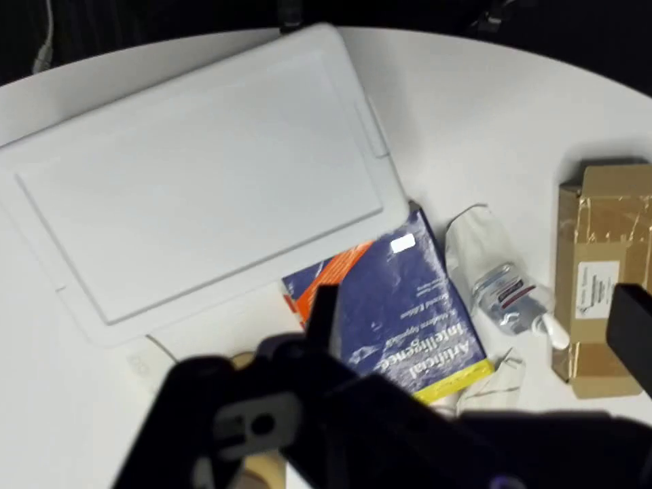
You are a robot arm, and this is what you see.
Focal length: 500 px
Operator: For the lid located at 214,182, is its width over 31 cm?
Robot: no
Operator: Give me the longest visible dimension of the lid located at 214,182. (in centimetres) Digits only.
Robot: 33.0
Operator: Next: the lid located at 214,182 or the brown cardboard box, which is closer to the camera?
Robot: lid
